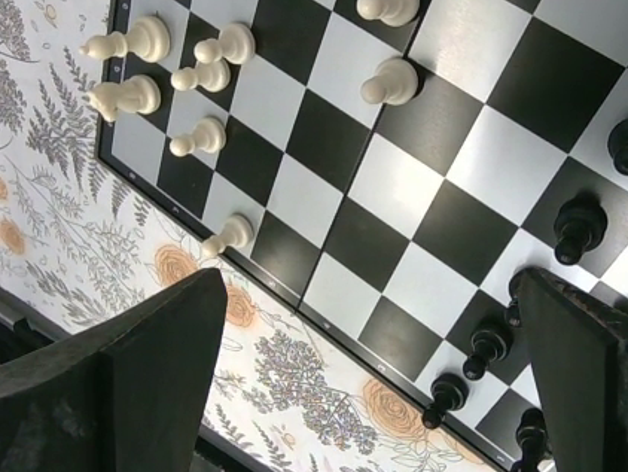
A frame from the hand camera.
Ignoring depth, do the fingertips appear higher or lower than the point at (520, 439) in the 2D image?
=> Higher.
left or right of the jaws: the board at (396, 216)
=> Right.
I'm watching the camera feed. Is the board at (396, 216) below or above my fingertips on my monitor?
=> Above.
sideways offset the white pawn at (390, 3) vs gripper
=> 0.3 inches to the right.
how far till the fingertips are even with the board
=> 2.5 inches.
